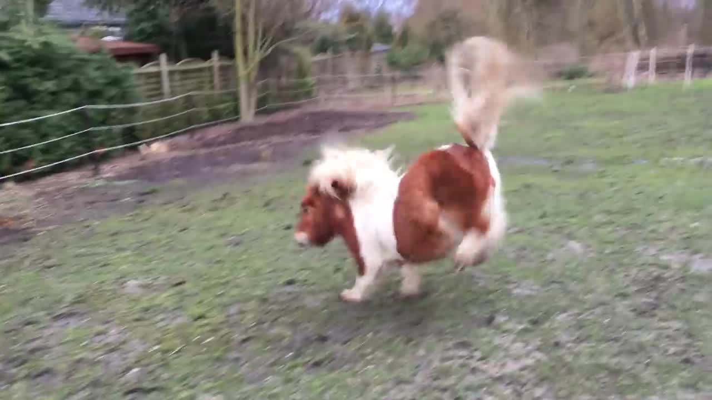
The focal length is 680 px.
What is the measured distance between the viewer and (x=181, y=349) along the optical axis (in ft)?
11.6

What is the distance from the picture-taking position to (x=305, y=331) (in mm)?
3740

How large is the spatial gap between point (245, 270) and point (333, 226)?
47.0 inches

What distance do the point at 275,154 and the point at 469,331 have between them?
8686mm

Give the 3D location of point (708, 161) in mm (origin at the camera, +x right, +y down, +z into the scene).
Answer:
(4295, -464, 8297)

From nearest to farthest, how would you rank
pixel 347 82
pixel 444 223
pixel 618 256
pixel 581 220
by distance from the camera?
pixel 444 223 < pixel 618 256 < pixel 581 220 < pixel 347 82

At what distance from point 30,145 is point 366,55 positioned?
26898 mm

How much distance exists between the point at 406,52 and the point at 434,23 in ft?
6.81

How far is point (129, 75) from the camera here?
13258mm

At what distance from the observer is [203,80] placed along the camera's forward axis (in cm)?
1831

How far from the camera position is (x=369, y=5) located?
30500 millimetres

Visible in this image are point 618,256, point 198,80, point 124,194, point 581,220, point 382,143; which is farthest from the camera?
point 198,80

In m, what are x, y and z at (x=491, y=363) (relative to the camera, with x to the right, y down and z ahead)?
(0.64, 0.77, 3.20)

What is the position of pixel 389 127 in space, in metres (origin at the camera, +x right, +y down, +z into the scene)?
(0.77, -1.66, 15.55)

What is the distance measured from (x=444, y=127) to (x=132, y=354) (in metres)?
11.8

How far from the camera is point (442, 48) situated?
119 feet

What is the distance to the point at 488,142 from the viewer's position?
12.2 ft

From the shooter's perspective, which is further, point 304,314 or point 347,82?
point 347,82

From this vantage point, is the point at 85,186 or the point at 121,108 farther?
the point at 121,108

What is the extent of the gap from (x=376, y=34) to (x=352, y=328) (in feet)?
121

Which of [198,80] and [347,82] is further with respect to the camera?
[347,82]

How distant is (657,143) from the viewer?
1014 cm

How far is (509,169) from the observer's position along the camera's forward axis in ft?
28.9
